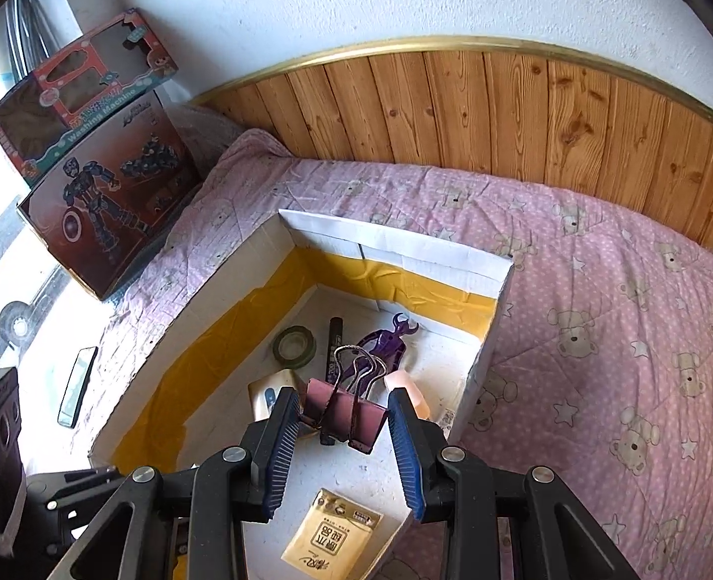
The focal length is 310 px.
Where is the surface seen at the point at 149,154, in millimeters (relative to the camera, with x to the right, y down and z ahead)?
(-510, -353, 593)

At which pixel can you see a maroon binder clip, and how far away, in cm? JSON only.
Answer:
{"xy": [345, 418], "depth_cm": 10.9}

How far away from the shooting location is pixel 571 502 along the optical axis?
0.159 feet

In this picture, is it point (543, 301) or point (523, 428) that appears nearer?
point (523, 428)

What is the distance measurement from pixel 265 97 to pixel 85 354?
0.654m

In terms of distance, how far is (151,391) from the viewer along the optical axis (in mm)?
216

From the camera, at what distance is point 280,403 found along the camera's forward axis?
0.335 feet

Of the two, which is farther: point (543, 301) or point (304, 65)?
point (304, 65)

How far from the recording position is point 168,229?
25.07 inches

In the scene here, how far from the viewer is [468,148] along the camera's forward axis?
44.6cm

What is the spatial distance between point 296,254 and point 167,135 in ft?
2.077

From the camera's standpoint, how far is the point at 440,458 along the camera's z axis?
0.074 meters

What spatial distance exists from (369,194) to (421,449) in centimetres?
45.2

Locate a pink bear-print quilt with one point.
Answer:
(619, 302)

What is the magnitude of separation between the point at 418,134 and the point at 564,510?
53.5 cm

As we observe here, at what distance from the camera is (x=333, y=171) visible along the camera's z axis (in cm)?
56.9

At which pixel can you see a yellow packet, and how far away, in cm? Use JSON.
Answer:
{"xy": [330, 543], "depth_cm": 17.2}

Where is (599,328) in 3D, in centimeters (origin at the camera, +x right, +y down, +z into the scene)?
(25.7, 3.4, 25.0)

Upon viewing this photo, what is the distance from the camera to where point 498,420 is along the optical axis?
23.0 cm
